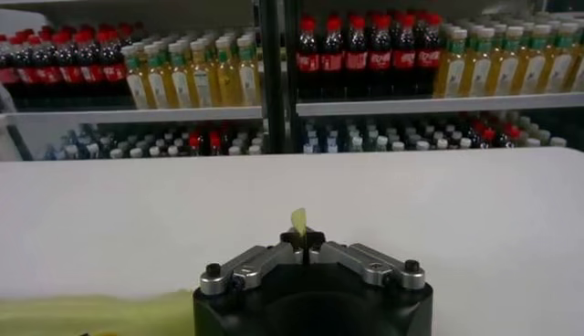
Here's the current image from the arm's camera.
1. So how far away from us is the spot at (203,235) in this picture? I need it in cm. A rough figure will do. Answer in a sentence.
In camera coordinates, the spot at (203,235) has a depth of 32cm.
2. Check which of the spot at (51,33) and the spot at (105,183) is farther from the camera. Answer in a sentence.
Measured from the camera, the farther of the spot at (51,33) and the spot at (105,183) is the spot at (51,33).
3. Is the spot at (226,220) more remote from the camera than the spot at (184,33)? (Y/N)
N.
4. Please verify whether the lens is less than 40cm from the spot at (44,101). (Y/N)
N.
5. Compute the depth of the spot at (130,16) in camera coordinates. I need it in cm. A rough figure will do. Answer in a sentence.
The range from the camera to the spot at (130,16) is 114cm.
